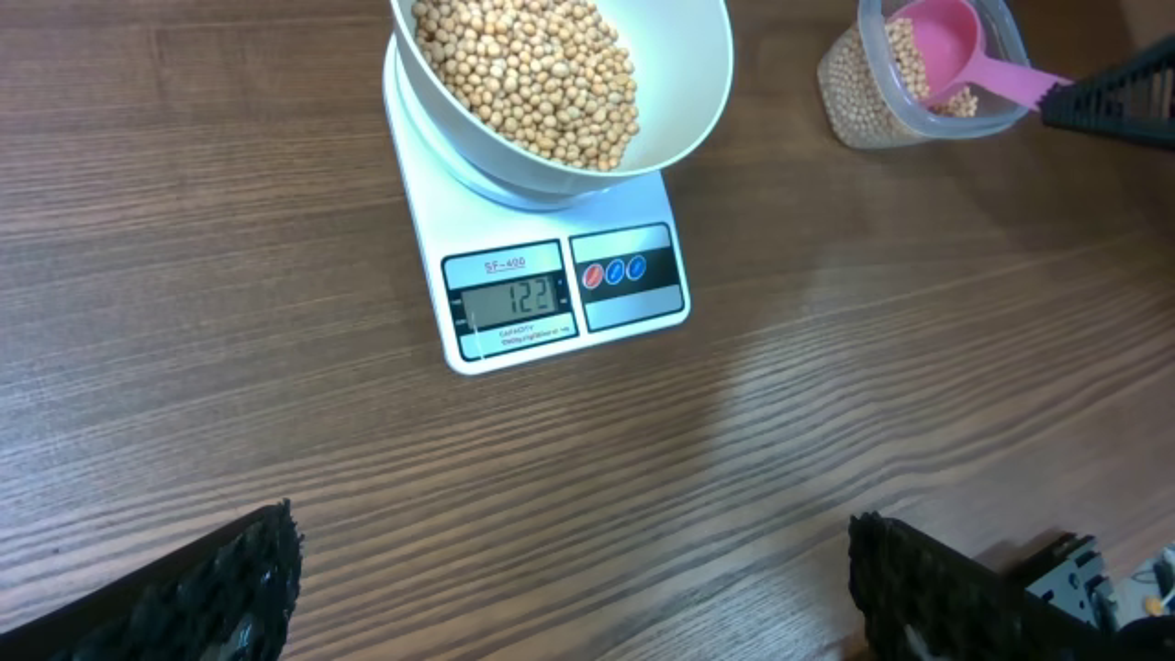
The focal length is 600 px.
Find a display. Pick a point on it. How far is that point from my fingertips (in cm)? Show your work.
Where the fingertips would meet: at (583, 542), depth ≈ 9.5 cm
Display: at (511, 302), depth ≈ 31.6 cm
Ahead = object depth − fingertip depth = 31.6 − 9.5 = 22.1 cm
Right of the fingertips ≈ -4.1 cm
Down from the fingertips ≈ -4.9 cm
Straight-line distance = √(ahead² + right² + down²) = √(22.1² + (-4.1)² + (-4.9)²) = 23.0 cm
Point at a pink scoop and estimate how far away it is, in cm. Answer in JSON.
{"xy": [948, 28], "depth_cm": 41.5}
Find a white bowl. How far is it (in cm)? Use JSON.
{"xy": [674, 30], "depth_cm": 32.0}
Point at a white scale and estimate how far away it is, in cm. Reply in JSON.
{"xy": [553, 272], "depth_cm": 32.7}
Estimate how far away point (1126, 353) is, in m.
0.573
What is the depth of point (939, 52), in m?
0.423
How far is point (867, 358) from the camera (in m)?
0.435
